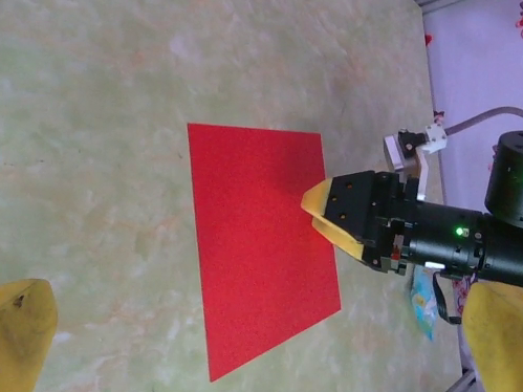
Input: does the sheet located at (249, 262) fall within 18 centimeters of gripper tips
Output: no
